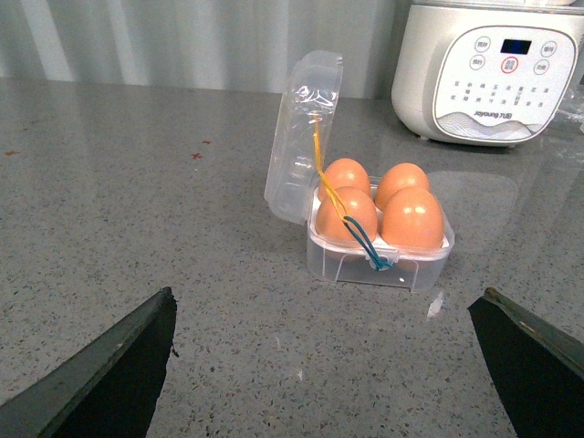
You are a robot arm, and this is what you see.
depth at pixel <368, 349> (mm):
210
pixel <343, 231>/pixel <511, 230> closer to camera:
pixel <343, 231>
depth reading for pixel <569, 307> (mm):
247
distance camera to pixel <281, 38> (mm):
681
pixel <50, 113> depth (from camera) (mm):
551
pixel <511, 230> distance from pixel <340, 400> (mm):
243
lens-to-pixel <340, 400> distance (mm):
182
